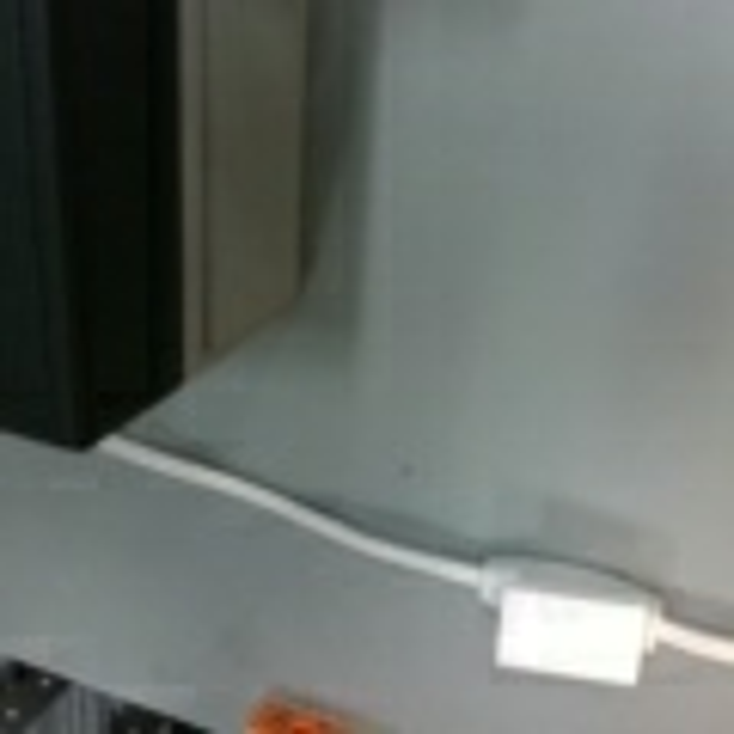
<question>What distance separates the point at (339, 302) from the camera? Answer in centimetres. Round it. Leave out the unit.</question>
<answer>30</answer>
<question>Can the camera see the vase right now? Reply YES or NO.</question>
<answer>NO</answer>
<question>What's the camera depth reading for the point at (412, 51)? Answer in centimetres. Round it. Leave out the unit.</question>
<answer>27</answer>
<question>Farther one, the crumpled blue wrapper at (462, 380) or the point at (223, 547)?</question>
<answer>crumpled blue wrapper not found</answer>
